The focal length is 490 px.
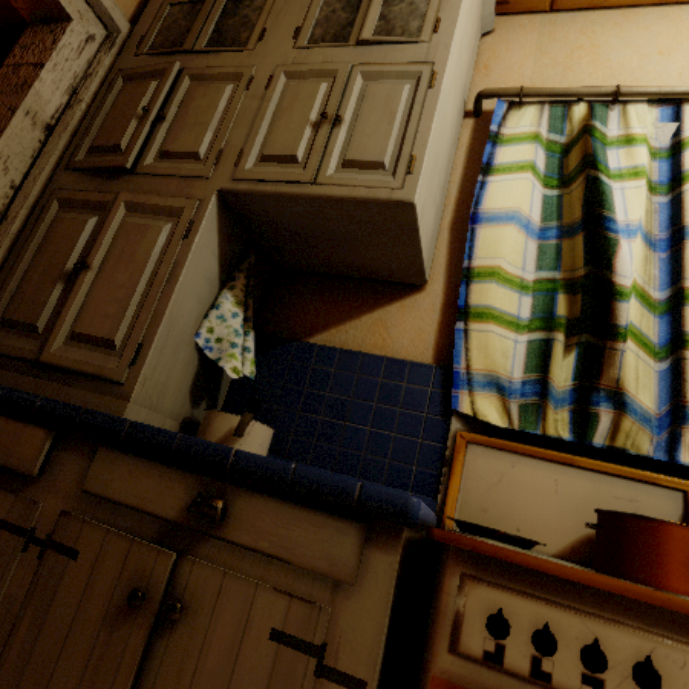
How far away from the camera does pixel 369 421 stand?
160 centimetres

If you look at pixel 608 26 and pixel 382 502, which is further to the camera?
pixel 608 26

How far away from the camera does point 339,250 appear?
64.6 inches

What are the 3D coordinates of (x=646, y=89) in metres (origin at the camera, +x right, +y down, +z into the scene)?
(1.04, -0.89, 1.71)

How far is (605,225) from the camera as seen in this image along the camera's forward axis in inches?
61.1

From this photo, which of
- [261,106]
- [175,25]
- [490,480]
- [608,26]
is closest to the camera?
[490,480]

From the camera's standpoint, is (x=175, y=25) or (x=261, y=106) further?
(x=175, y=25)

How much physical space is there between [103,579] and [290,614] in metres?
0.38

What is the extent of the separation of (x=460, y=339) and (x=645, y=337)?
52 cm

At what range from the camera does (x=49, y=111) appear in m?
1.66

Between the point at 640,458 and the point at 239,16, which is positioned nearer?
the point at 640,458

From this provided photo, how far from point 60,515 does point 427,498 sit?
96 centimetres

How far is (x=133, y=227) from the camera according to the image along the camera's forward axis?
1.46m

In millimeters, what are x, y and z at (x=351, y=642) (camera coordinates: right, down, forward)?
(9, 488, 841)

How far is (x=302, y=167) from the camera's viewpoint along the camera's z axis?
1425 mm

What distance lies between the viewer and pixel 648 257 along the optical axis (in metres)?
1.58

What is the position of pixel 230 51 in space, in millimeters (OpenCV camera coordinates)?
(-413, -1059, 1686)

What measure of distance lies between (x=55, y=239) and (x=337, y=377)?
1028mm

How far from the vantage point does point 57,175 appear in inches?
65.1

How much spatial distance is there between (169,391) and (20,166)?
0.98 meters

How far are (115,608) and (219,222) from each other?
1.06 meters

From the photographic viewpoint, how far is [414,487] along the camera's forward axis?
4.93 ft

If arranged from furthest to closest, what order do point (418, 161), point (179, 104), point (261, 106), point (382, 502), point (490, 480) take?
point (179, 104)
point (261, 106)
point (490, 480)
point (418, 161)
point (382, 502)
